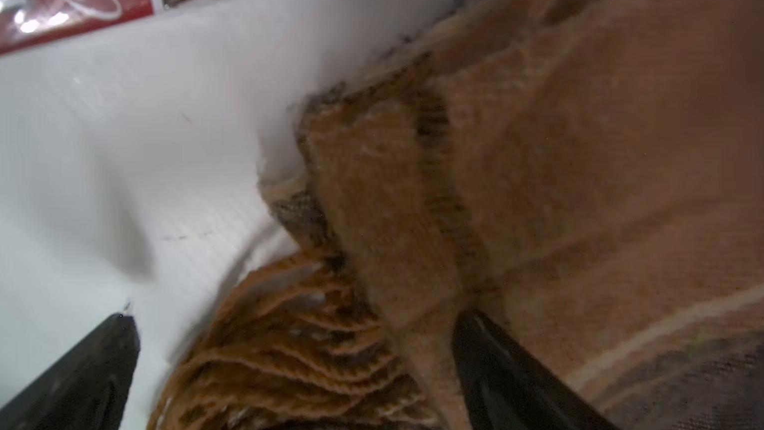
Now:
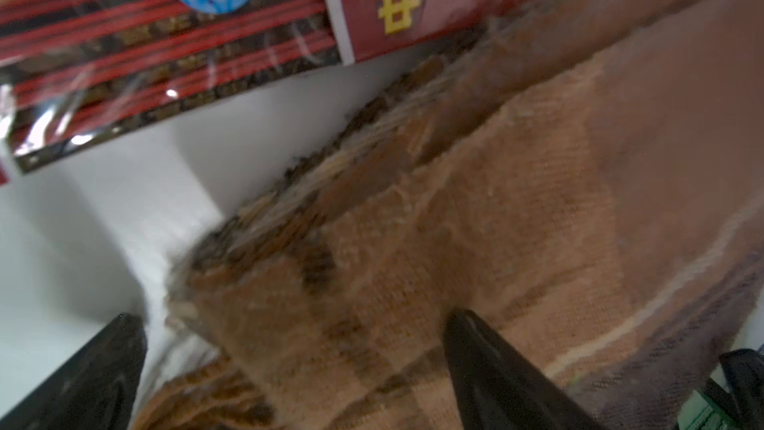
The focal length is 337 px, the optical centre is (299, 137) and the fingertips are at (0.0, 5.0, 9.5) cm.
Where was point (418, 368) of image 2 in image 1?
[517, 275]
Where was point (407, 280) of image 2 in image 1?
[514, 169]
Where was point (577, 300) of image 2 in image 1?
[708, 241]
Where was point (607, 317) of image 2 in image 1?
[746, 270]
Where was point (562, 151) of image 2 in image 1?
[702, 53]
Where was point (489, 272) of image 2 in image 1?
[609, 176]
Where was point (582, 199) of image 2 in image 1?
[724, 115]
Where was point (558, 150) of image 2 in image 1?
[696, 51]
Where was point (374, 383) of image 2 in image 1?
[471, 278]
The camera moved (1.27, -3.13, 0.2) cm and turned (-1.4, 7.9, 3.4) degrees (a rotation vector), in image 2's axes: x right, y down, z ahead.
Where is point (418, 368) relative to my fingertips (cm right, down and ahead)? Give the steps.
In image 1: (517, 275)
Lens distortion: small
Corrected for the turn = (517, 275) rotated by (1.4, -7.9, -3.4) degrees = (461, 245)
Shift in y = 245 - 368 = -123 px
Pixels from centre = 245 - 137 = 108 px
Depth = (focal length × move down - pixels from centre × move ahead) / shift = (337 × (-3.13) - 108 × 0.2) / (-123) = (-1054.81 - 21.6) / (-123) = -1076.41 / (-123) = 8.8 cm
Right of the camera ≈ 3.1 cm
Down from the camera ≈ 5.7 cm
Offset = (right, down, depth) - fingertips = (3.1, 5.7, 8.8) - (0.0, 5.0, 9.5) = (3.1, 0.7, -0.7) cm
Between the fingers? maybe
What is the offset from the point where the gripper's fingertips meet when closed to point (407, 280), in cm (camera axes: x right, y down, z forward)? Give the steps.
In image 1: (514, 169)
Lens distortion: small
Corrected for the turn = (514, 169) rotated by (1.4, -7.9, -3.4) degrees = (454, 148)
Shift in y = 148 - 280 = -132 px
Pixels from centre = 148 - 137 = 11 px
Depth = (focal length × move down - pixels from centre × move ahead) / shift = (337 × (-3.13) - 11 × 0.2) / (-132) = (-1054.81 - 2.2) / (-132) = -1057.01 / (-132) = 8.0 cm
Right of the camera ≈ 2.6 cm
Down from the camera ≈ 3.2 cm
Offset = (right, down, depth) - fingertips = (2.6, 3.2, 8.0) - (0.0, 5.0, 9.5) = (2.6, -1.8, -1.5) cm
Between the fingers? no
